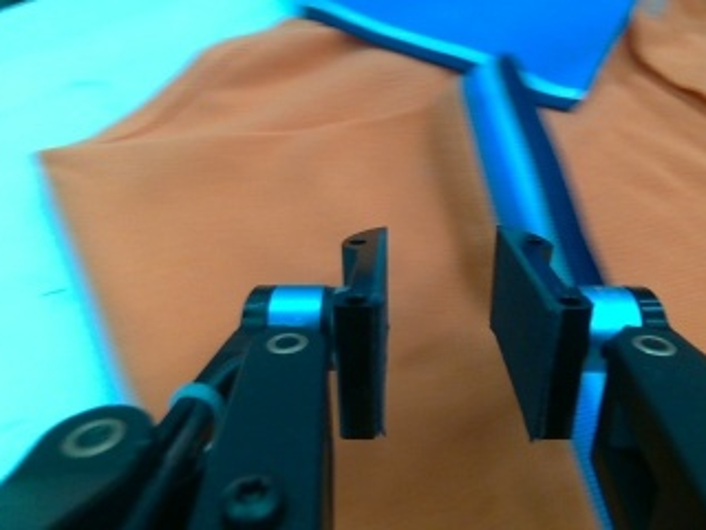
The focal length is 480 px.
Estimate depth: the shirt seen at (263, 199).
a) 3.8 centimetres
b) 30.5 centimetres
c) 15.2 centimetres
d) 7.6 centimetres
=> c
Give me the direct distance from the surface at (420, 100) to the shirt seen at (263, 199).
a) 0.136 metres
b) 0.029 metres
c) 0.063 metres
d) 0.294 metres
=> c
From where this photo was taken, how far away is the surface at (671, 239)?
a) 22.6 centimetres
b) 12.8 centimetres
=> b
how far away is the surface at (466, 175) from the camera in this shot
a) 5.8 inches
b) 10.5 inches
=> a
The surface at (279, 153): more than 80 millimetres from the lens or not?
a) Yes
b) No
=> a
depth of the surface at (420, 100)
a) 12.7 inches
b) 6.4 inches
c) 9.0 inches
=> b
